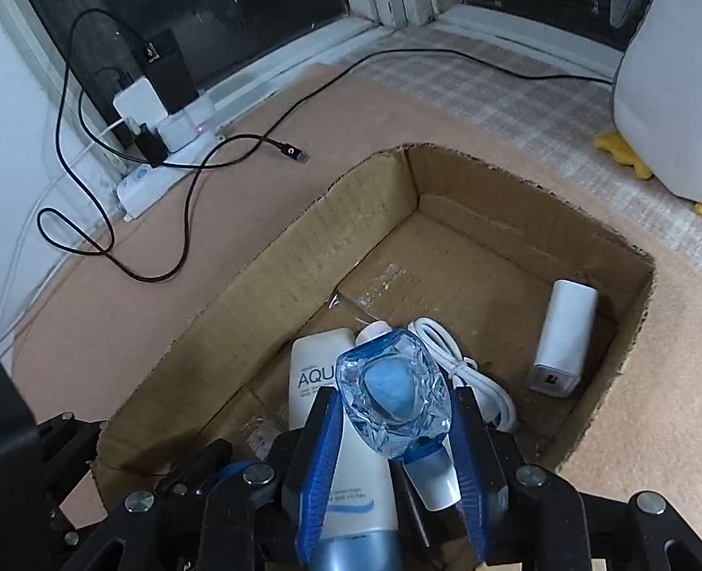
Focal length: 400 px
the surface at x=605, y=505 camera range = 6.1 centimeters
distance between the surface at x=136, y=301 and the surface at x=345, y=387 = 27.5 centimeters
the surface at x=335, y=421 z distance from camera = 10.4 centimeters
camera proximity the surface at x=345, y=387 vs the surface at x=136, y=301 = the surface at x=345, y=387
the surface at x=488, y=448 or the surface at x=95, y=183 farther away = the surface at x=95, y=183
the surface at x=227, y=404 distance from viewpoint = 23.3 centimeters
